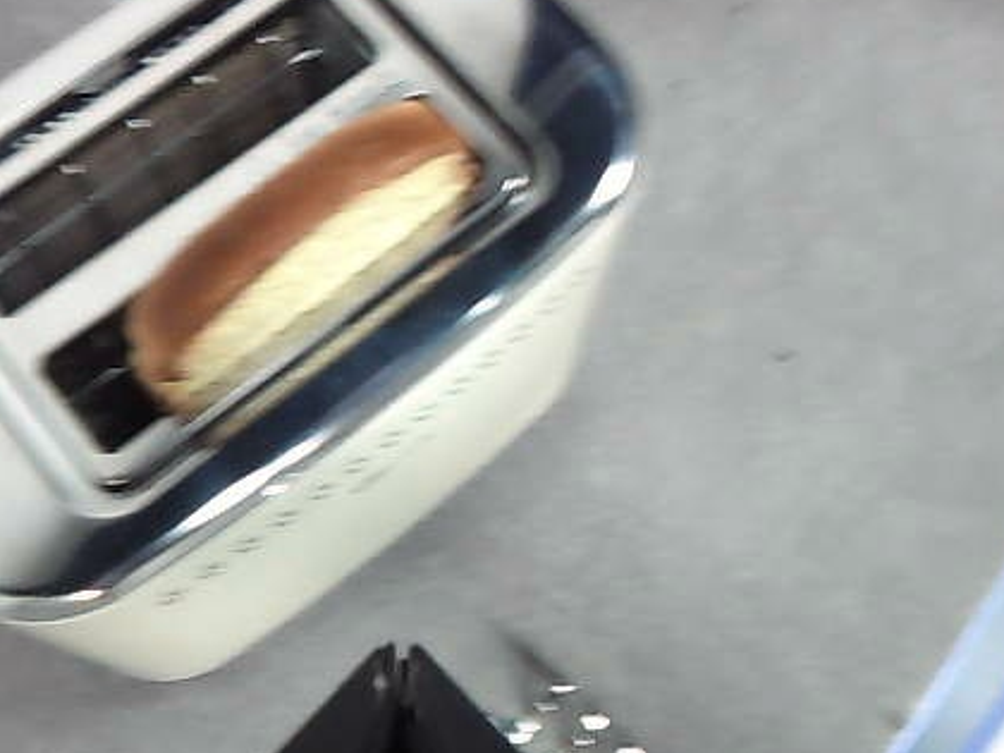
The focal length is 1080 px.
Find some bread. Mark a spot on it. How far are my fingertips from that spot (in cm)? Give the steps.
Where the fingertips would meet: at (406, 723), depth ≈ 12.3 cm
Bread: at (362, 204), depth ≈ 29.8 cm
Ahead = object depth - fingertip depth = 29.8 - 12.3 = 17.5 cm
Right of the fingertips ≈ -1.1 cm
Down from the fingertips ≈ -10.1 cm
Total distance = √(ahead² + right² + down²) = √(17.5² + (-1.1)² + (-10.1)²) = 20.2 cm
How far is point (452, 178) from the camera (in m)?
0.310
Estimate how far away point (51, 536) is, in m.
0.290
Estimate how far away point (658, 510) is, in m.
0.474
